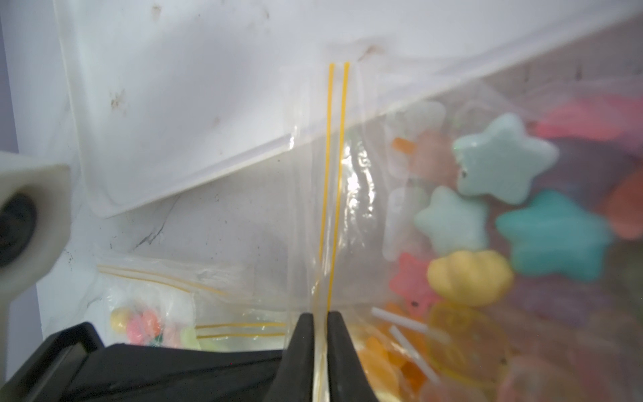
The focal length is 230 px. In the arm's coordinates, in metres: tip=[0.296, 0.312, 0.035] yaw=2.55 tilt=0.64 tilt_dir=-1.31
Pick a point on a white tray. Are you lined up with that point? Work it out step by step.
White tray: at (172, 66)
Where the gripper would land if lowered vertically: (340, 302)
Offset right in the image: about -0.123 m
Offset up in the image: about 0.131 m
Image right, in the arm's axes = (cos(yaw), sin(yaw)) = (cos(2.55), sin(2.55)) = (-0.830, 0.558)
Image up, in the arm's axes = (-sin(yaw), cos(yaw)) = (-0.558, -0.830)
Move = offset right * image right + offset up * image up = -0.123 * (-0.830, 0.558) + 0.131 * (-0.558, -0.830) = (0.029, -0.177) m
New position = tip + move = (0.296, 0.312) + (0.029, -0.177) = (0.325, 0.135) m
Distance to move = sqrt(0.029^2 + (-0.177)^2) = 0.179 m
Lined up (within 0.02 m)? 0.179 >= 0.02, so no
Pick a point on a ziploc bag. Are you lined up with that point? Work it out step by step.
Ziploc bag: at (460, 169)
Where the gripper would land if lowered vertically: (340, 302)
Offset right in the image: about 0.049 m
Offset up in the image: about 0.061 m
Image right, in the arm's axes = (cos(yaw), sin(yaw)) = (cos(2.55), sin(2.55)) = (-0.830, 0.558)
Image up, in the arm's axes = (-sin(yaw), cos(yaw)) = (-0.558, -0.830)
Move = offset right * image right + offset up * image up = 0.049 * (-0.830, 0.558) + 0.061 * (-0.558, -0.830) = (-0.075, -0.023) m
New position = tip + move = (0.296, 0.312) + (-0.075, -0.023) = (0.221, 0.289) m
Distance to move = sqrt((-0.075)^2 + (-0.023)^2) = 0.078 m
Lined up (within 0.02 m)? 0.078 >= 0.02, so no
